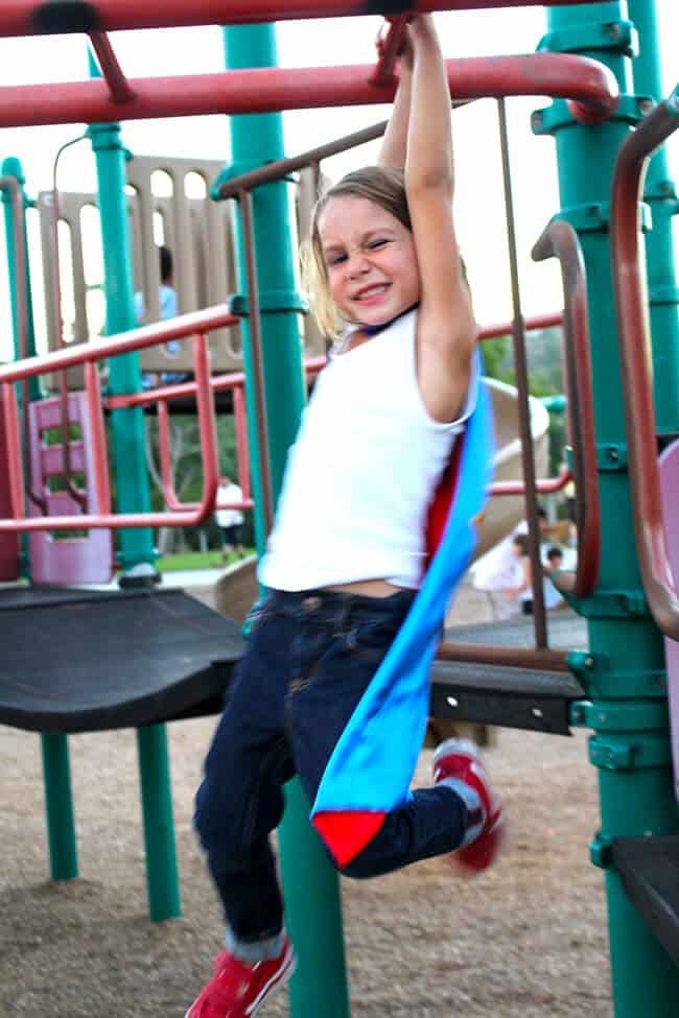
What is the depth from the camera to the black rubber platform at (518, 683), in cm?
250.6
